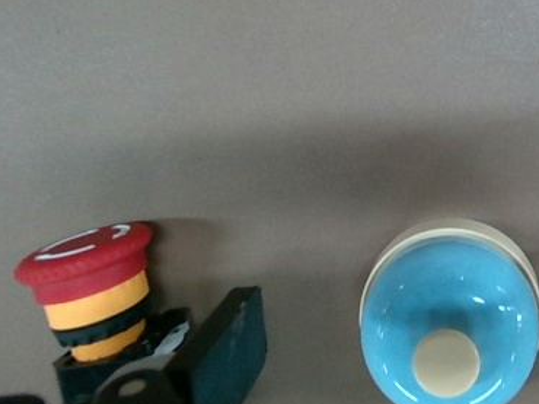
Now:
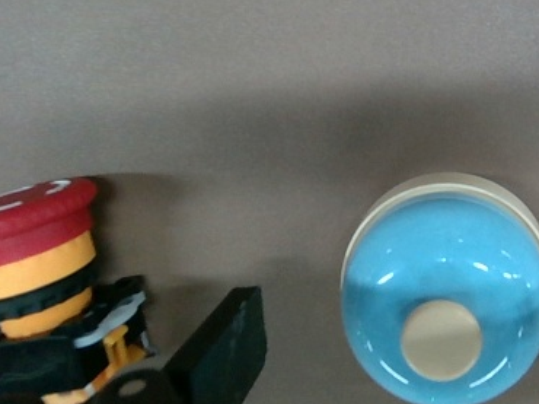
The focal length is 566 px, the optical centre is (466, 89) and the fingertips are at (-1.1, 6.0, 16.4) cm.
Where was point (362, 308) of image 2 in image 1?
[378, 337]
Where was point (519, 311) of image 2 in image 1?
[511, 338]
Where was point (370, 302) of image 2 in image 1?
[386, 332]
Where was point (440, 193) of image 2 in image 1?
[444, 237]
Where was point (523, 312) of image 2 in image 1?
[515, 340]
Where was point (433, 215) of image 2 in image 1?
[438, 256]
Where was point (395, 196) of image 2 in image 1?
[407, 238]
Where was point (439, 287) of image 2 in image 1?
[443, 319]
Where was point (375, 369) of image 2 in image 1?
[389, 388]
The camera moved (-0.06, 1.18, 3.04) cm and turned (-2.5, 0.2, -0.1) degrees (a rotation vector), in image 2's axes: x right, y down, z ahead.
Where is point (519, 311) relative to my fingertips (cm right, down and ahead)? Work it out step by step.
Match in image 1: (511, 338)
Lens distortion: small
With the camera's turn undone = (511, 338) rotated by (2.5, -0.2, 0.1) degrees = (508, 309)
Disparity in x = 508 - 519 = -11 px
Pixels from centre = 508 - 466 = 42 px
Depth = (focal length · move right - pixels from centre · move ahead) / disparity = (566 · (-0.06) - 42 · 3.04) / (-11) = (-33.96 - 127.68) / (-11) = -161.64 / (-11) = 14.7 cm
Right of the camera = (x - centre x) · depth / focal length = (519 - 466) · 14.7 / 566 = 1.4 cm
Down from the camera = (y - centre y) · depth / focal length = (311 - 89) · 14.7 / 566 = 5.8 cm
From the fingertips = (right, down, depth) - fingertips = (1.4, 5.8, 14.7) - (-1.1, 6.0, 16.4) = (2.5, -0.2, -1.7) cm
If I closed now, would that point be between the fingertips? maybe
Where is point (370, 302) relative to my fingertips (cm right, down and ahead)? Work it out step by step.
Match in image 1: (386, 332)
Lens distortion: small
With the camera's turn undone = (386, 332) rotated by (2.5, -0.2, 0.1) degrees = (385, 303)
Disparity in x = 385 - 370 = 15 px
Pixels from centre = 385 - 466 = -81 px
Depth = (focal length · move right - pixels from centre · move ahead) / disparity = (566 · (-0.06) - (-81) · 3.04) / 15 = (-33.96 - (-246.24)) / 15 = 212.28 / 15 = 14.2 cm
Right of the camera = (x - centre x) · depth / focal length = (370 - 466) · 14.2 / 566 = -2.4 cm
Down from the camera = (y - centre y) · depth / focal length = (302 - 89) · 14.2 / 566 = 5.3 cm
From the fingertips = (right, down, depth) - fingertips = (-2.4, 5.3, 14.2) - (-1.1, 6.0, 16.4) = (-1.3, -0.7, -2.2) cm
If I closed now, would that point be between the fingertips? yes
